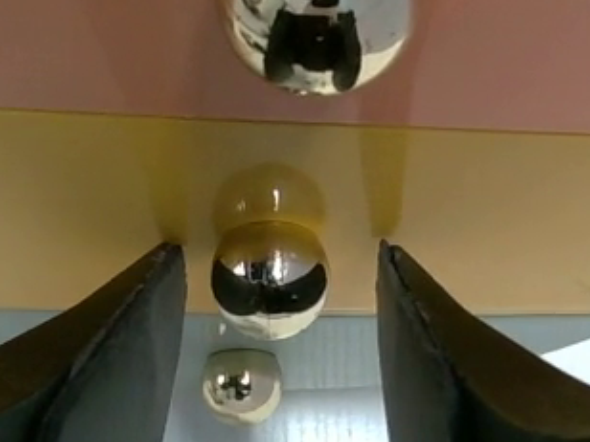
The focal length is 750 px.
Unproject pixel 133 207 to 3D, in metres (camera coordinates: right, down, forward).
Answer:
(-0.030, -0.003, 0.140)

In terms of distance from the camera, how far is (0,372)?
0.085 meters

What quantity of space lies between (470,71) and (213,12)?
0.126 feet

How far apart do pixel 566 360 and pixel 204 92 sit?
22.5 cm

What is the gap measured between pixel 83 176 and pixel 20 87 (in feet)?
0.080

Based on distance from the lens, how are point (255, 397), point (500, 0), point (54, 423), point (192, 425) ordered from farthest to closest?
point (192, 425), point (255, 397), point (500, 0), point (54, 423)

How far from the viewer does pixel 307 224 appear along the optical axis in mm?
144

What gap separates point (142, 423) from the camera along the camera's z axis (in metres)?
0.113

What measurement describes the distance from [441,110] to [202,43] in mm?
38

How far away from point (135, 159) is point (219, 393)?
9.6 centimetres

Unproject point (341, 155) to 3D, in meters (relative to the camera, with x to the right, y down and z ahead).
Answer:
(0.008, -0.011, 0.125)

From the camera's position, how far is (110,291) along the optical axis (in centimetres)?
11.6

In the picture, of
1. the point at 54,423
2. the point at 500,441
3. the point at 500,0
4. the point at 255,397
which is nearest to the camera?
the point at 500,441

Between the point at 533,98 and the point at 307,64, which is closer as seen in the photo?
the point at 307,64

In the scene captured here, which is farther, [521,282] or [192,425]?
[192,425]

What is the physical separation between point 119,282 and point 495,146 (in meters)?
0.065

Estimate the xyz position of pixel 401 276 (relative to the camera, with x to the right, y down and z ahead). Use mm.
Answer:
(18, 9, 124)

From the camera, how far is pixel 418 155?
0.126 m

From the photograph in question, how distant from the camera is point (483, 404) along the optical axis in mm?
73

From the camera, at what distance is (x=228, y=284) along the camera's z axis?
0.450ft

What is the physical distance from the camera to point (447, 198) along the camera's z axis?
13.8cm

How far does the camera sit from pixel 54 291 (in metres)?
0.172

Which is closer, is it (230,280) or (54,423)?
(54,423)
